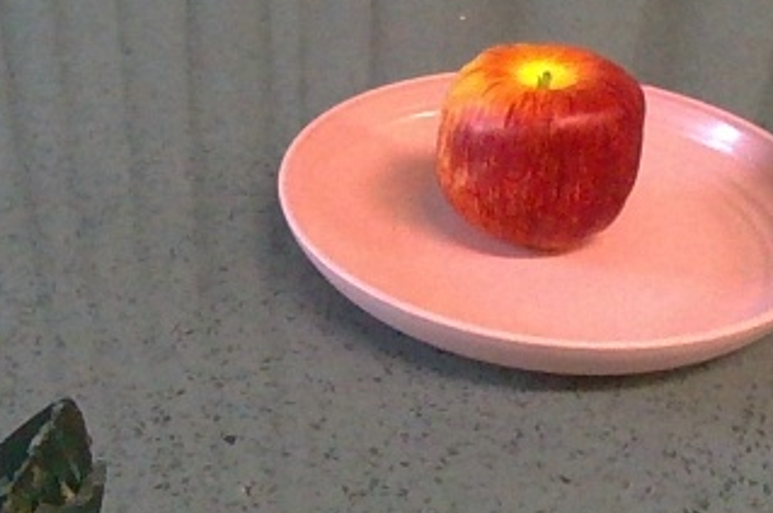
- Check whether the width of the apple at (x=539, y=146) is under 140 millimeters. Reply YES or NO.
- YES
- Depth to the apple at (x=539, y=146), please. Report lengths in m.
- Somewhere near 0.307 meters.
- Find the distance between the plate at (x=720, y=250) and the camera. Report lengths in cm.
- It's roughly 34.5 centimeters from the lens.
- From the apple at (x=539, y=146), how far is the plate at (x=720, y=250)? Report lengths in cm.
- It's about 8.8 centimeters.
